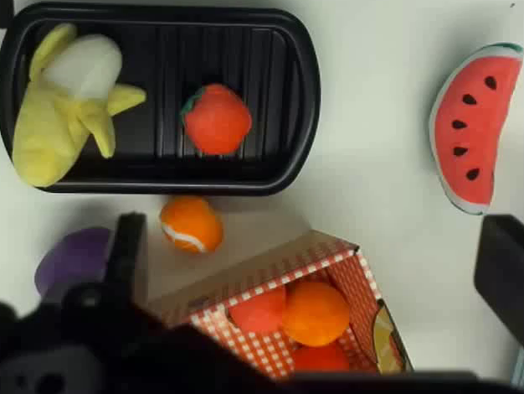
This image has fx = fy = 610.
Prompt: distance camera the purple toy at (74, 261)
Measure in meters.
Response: approx. 0.494 meters

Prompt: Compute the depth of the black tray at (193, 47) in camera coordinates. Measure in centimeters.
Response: approx. 49.8 centimeters

